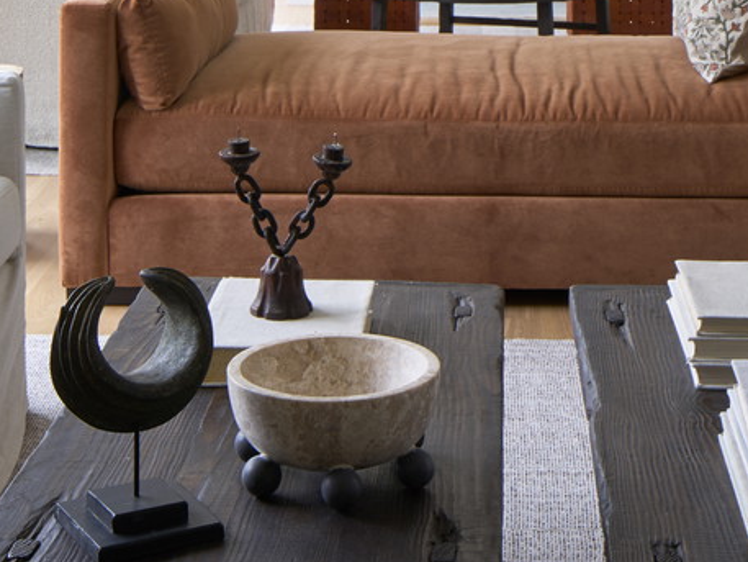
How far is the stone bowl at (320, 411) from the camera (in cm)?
193.4
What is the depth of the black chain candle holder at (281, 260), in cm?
236.7
